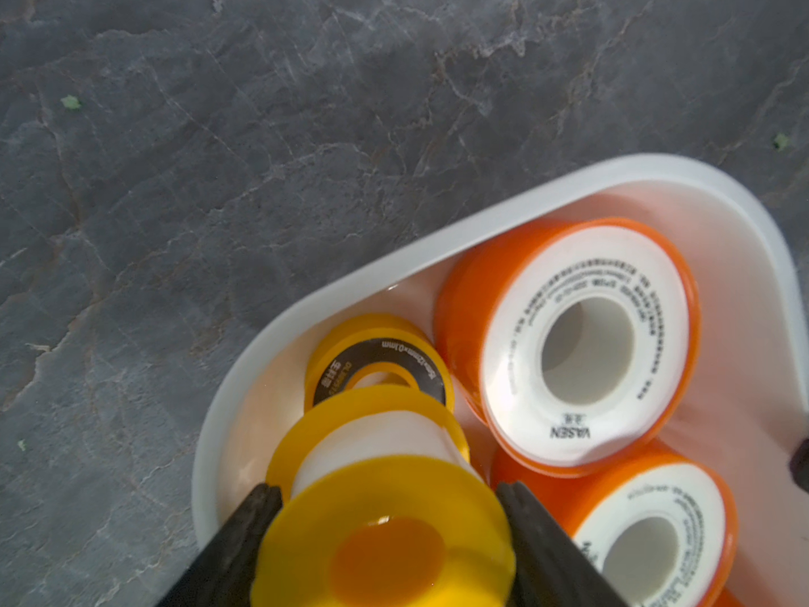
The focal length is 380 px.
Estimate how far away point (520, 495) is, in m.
0.084
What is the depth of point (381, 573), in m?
0.079
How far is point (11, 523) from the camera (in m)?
0.142
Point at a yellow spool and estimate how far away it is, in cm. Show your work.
Location: (384, 543)
Opposite edges: (285, 502), (498, 502)
Apparent size = 498 - 285 = 213 px
Real size ~ 4.4 cm
Depth = focal length * real size / apparent size = 380 * 4.4 / 213 = 7.8 cm
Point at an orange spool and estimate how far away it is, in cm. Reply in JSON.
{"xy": [569, 309], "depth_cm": 11.4}
